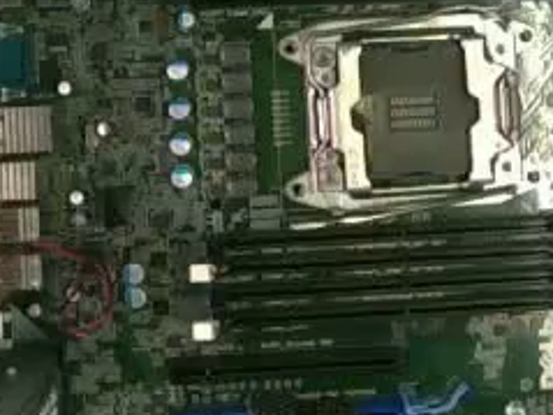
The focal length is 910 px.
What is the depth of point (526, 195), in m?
0.362
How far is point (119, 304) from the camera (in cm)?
35.8
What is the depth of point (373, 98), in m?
0.360
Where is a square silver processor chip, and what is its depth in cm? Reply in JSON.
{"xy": [413, 100], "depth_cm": 36.0}
